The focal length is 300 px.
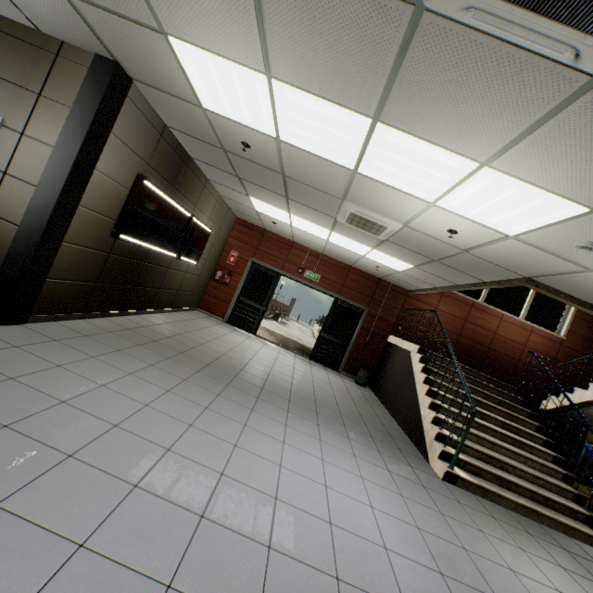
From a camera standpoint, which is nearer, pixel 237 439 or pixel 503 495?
pixel 237 439

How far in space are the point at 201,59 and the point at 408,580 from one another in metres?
4.68

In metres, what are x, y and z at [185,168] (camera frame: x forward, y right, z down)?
(5.64, -2.11, -2.44)

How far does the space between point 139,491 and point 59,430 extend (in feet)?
2.68

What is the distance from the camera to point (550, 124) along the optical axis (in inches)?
75.0

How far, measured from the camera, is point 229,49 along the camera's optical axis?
8.07ft

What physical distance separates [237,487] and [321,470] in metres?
1.17

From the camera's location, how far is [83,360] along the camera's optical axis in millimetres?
3389

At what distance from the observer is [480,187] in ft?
9.30

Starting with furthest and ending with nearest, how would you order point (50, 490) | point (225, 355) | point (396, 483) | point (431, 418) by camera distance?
point (225, 355), point (431, 418), point (396, 483), point (50, 490)

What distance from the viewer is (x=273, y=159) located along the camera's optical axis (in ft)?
13.7

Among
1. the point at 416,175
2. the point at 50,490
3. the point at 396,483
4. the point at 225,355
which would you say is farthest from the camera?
the point at 225,355

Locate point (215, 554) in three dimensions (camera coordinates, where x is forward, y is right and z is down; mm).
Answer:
(1795, -491, 1562)

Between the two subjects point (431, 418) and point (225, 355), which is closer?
point (431, 418)

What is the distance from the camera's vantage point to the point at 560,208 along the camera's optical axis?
265 centimetres

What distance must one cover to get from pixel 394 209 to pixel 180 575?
4.20 m

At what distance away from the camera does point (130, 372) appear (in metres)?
3.58

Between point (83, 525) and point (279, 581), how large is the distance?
1177 mm

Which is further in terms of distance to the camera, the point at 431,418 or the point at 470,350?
the point at 470,350

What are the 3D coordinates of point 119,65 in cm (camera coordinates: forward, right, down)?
(342, -204, -266)

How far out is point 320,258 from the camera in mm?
9547

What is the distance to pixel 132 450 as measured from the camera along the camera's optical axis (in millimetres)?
2344

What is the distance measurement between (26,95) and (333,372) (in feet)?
27.6
